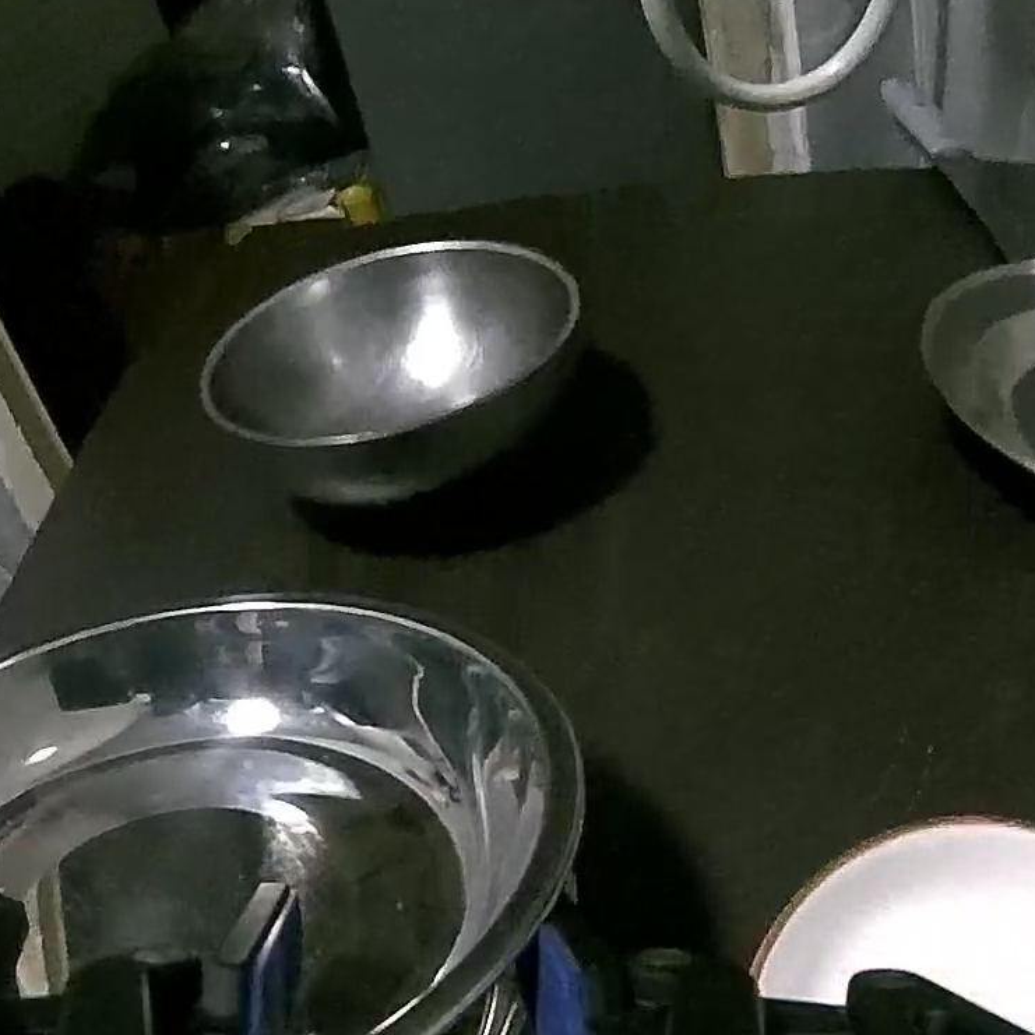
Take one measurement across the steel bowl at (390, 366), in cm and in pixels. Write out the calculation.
Real size: about 12.2 cm
Edges: (240, 436), (581, 297)
Size in the image = sqrt((581 - 240)^2 + (436 - 297)^2) = 368 px
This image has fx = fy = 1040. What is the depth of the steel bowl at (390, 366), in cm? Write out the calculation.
Distance = focal length * real size / size in the image = 1040 * 12.2 / 368 = 34.5 cm
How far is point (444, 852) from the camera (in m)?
0.186
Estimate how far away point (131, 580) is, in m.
0.346
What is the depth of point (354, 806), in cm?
20.5
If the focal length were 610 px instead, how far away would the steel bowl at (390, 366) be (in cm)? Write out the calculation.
Distance = focal length * real size / size in the image = 610 * 12.2 / 368 = 20.2 cm
